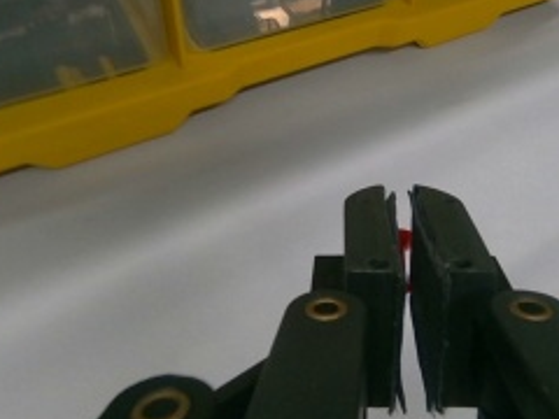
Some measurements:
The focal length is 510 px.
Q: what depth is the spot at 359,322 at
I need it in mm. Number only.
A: 68
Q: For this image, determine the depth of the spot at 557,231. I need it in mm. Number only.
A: 199
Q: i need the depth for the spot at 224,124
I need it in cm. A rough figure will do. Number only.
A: 23
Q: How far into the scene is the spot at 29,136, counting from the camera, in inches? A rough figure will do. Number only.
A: 8
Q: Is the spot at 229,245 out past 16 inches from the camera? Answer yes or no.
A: no
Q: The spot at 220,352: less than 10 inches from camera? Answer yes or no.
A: yes
